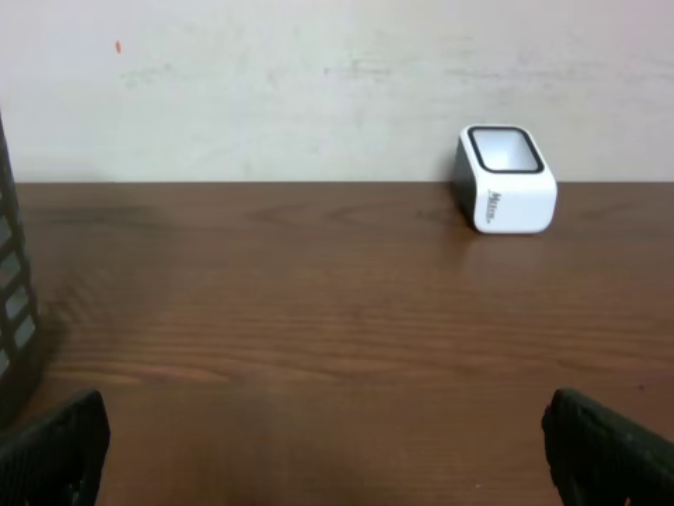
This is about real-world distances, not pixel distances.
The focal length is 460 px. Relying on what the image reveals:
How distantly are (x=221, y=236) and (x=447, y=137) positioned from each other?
12.55 inches

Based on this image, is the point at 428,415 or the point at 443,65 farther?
the point at 443,65

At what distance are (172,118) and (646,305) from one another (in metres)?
0.531

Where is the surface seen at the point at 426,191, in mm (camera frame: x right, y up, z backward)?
(109, 75, -564)

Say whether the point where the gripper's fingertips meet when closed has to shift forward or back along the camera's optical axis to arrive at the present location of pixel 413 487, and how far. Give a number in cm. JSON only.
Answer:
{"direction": "forward", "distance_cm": 15.3}

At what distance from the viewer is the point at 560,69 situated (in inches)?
22.10

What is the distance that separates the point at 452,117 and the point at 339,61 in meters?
0.160

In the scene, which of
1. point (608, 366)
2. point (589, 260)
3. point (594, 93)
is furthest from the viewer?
point (594, 93)

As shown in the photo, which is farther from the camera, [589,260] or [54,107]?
[54,107]

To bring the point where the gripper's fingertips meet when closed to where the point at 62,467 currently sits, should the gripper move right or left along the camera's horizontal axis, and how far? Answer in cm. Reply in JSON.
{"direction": "left", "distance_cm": 4.6}

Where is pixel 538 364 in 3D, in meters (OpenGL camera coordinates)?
(0.143, -0.080, -0.328)

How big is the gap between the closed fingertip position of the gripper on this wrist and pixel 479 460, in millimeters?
208

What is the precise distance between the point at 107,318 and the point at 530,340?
0.326m

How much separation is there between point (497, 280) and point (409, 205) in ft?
0.509

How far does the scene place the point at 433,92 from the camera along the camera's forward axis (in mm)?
559

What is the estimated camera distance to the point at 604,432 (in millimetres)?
75

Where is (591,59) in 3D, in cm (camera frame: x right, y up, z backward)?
(30.8, 23.4, -55.8)

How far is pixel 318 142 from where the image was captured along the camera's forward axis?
1.901 feet

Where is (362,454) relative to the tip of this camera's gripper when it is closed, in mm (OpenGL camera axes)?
(19, -83, -169)

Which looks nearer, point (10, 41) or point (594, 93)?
point (10, 41)

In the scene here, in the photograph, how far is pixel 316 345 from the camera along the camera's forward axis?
0.336m

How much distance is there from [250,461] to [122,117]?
1.494 feet

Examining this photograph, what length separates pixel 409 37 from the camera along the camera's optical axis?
20.65 inches

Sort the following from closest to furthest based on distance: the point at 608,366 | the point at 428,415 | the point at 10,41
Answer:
1. the point at 428,415
2. the point at 608,366
3. the point at 10,41

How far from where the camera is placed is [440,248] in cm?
45.6

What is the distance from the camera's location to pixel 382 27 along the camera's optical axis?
0.517m

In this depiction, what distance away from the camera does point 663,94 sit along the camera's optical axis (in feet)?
1.943
